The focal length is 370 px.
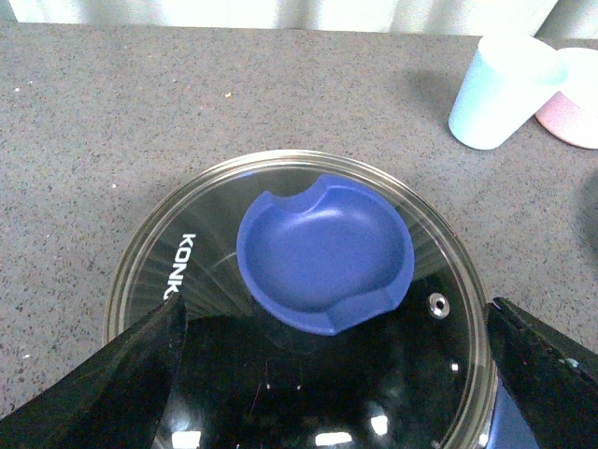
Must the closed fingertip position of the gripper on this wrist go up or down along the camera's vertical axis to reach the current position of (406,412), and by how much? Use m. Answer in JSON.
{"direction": "down", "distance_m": 0.049}

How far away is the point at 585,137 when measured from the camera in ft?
1.196

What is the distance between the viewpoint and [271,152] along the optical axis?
8.47 inches

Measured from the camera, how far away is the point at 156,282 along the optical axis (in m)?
0.163

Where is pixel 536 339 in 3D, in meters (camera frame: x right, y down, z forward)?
(0.052, 0.024, 0.080)

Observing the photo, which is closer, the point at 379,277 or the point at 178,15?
the point at 379,277

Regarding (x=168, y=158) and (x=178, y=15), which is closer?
(x=168, y=158)

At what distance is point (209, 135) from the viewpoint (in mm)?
331

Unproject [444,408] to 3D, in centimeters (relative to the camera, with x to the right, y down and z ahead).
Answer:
(5.8, 7.0, 14.6)

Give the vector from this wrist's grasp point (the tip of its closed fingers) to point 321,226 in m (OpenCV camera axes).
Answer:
(0.000, -0.023, 0.038)

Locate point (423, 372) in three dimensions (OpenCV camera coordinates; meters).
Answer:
(0.051, 0.058, 0.151)

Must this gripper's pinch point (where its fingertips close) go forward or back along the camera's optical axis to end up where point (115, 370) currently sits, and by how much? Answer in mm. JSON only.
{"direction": "back", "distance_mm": 31}

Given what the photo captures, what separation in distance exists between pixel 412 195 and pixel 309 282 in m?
0.114

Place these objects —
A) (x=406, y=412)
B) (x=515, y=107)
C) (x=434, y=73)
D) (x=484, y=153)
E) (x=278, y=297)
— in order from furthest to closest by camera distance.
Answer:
(x=434, y=73)
(x=484, y=153)
(x=515, y=107)
(x=406, y=412)
(x=278, y=297)

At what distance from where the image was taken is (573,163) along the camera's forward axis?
1.206 ft

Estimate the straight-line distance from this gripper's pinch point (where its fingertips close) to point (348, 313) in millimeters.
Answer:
19

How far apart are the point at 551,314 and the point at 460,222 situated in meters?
0.094

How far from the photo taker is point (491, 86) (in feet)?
0.993

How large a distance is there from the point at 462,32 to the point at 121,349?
0.564 meters

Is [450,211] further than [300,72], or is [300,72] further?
[300,72]

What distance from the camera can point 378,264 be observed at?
5.21 inches

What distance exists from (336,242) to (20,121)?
0.326 metres

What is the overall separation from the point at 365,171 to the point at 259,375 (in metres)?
0.130

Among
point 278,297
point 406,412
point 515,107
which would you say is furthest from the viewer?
point 515,107

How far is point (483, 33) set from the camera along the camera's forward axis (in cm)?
49.6

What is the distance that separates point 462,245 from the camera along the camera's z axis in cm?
18.8

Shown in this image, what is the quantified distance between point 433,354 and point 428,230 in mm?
67
